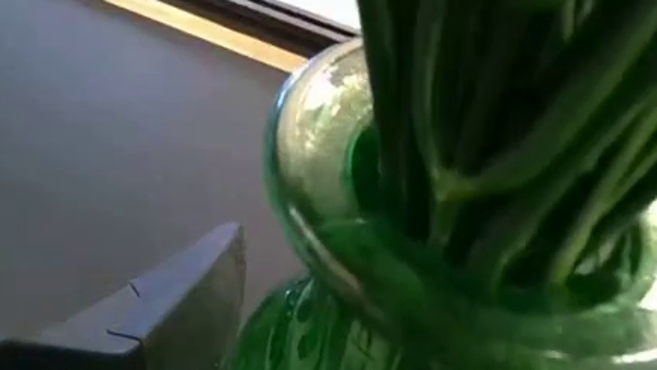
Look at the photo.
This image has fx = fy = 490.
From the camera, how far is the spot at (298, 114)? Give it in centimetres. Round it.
8 centimetres

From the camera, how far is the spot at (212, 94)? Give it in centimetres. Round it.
24 centimetres

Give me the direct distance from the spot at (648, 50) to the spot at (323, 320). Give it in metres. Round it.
0.06 metres

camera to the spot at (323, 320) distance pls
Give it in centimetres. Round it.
9 centimetres

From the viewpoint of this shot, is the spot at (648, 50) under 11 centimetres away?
Yes

